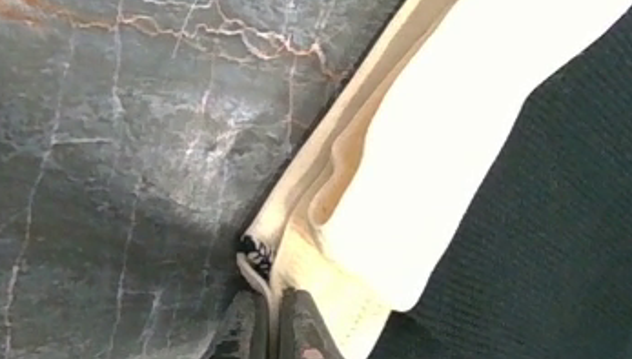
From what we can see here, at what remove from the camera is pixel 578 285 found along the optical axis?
0.201 meters

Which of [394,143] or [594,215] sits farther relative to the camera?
[594,215]

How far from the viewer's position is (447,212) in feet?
0.497

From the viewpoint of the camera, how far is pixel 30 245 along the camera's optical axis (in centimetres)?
11.7

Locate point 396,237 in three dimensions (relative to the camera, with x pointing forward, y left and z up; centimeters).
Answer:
(14.5, -1.4, -1.1)

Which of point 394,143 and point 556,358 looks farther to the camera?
point 556,358

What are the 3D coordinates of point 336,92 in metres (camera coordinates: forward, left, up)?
(0.146, -0.003, 0.016)

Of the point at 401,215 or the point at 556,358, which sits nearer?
the point at 401,215

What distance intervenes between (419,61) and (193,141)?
43mm

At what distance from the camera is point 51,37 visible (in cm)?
10.8

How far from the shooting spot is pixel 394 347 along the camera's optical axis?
6.77 inches

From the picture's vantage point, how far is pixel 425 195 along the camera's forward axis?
0.147 m

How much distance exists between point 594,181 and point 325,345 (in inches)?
4.09

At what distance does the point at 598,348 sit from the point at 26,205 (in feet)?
0.541

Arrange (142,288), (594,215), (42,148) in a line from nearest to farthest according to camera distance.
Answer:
(42,148) → (142,288) → (594,215)

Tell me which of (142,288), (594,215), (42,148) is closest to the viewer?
(42,148)

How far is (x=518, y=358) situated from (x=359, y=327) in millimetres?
57

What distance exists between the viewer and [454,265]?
165 millimetres

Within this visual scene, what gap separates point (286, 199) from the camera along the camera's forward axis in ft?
0.469

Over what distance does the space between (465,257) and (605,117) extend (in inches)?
1.92

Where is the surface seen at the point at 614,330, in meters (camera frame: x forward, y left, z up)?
(0.219, -0.082, -0.042)

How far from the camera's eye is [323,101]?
0.145m

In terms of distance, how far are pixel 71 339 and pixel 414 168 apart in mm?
67
